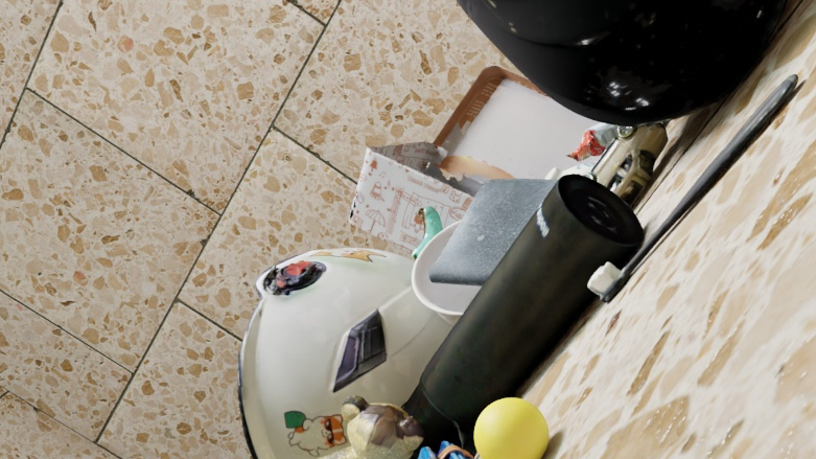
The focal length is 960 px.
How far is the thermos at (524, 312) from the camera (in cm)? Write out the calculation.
Edges: (623, 200), (424, 441)
Actual size across the line of sight ≈ 22.1 cm
Apparent size = √((623 − 424)² + (441 − 200)²) = 313 px
Distance = focal length × actual size ÷ apparent size = 960 × 22.1 ÷ 313 = 67.8 cm
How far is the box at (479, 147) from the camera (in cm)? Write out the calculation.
Edges: (352, 223), (567, 109)
Actual size across the line of sight ≈ 24.5 cm
Apparent size = √((567 − 352)² + (223 − 109)²) = 243 px
Distance = focal length × actual size ÷ apparent size = 960 × 24.5 ÷ 243 = 96.8 cm
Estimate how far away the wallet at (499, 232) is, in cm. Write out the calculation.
Edges: (431, 280), (556, 180)
Actual size across the line of sight ≈ 12.6 cm
Apparent size = √((556 − 431)² + (280 − 180)²) = 160 px
Distance = focal length × actual size ÷ apparent size = 960 × 12.6 ÷ 160 = 75.6 cm
